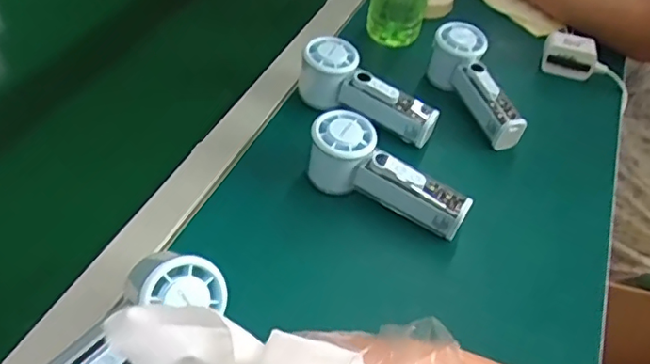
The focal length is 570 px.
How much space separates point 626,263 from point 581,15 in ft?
1.294

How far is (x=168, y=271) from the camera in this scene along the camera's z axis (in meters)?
0.377

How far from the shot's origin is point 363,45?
761 mm

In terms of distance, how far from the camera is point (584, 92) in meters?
0.705

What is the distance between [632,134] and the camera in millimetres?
815

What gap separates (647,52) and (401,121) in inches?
24.04

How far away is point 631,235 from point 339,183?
0.558 m

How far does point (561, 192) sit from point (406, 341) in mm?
575

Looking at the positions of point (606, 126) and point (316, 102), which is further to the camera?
point (606, 126)

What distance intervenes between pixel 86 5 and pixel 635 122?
0.994 metres

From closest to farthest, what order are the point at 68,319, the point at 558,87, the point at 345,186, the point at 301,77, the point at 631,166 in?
the point at 68,319, the point at 345,186, the point at 301,77, the point at 558,87, the point at 631,166

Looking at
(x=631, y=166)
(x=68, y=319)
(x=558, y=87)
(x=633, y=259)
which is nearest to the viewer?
(x=68, y=319)

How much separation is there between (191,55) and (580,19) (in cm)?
74.1

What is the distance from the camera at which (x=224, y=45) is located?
3.835 ft

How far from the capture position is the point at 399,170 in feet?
1.622

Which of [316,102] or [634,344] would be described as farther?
[634,344]

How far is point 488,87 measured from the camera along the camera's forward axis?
579 millimetres

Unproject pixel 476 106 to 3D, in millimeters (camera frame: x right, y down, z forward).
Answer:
(159, -79, 597)

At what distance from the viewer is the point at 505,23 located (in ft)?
2.511

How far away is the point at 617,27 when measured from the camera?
856 millimetres

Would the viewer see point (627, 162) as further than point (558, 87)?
Yes

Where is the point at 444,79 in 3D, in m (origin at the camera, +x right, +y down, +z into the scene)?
(0.133, -0.114, 0.632)

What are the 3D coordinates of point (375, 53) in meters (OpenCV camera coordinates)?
(0.068, -0.173, 0.763)
